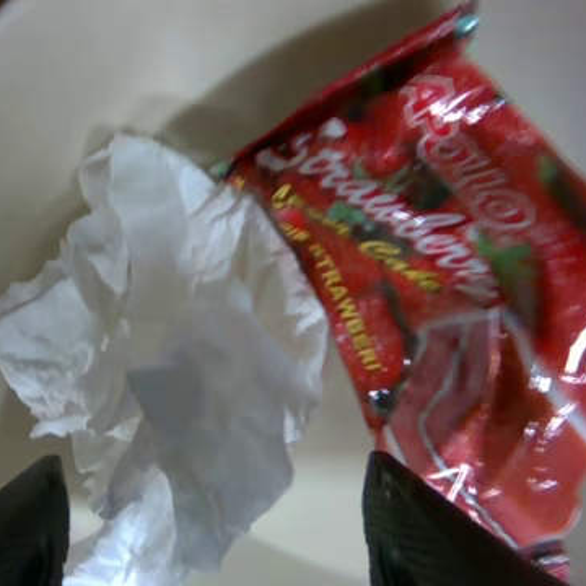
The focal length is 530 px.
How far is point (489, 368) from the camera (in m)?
0.09
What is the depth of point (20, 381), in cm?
11.3
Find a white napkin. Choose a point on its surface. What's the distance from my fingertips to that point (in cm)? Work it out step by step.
Where the fingertips would meet: pixel (215, 481), depth ≈ 9.5 cm
White napkin: pixel (158, 341), depth ≈ 10.3 cm
Forward = object depth - fingertip depth = 10.3 - 9.5 = 0.8 cm
Right of the fingertips ≈ -1.1 cm
Down from the fingertips ≈ -2.5 cm
Distance = sqrt(forward^2 + right^2 + down^2) = sqrt(0.8^2 + (-1.1)^2 + (-2.5)^2) = 2.8 cm
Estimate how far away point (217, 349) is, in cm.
10.1
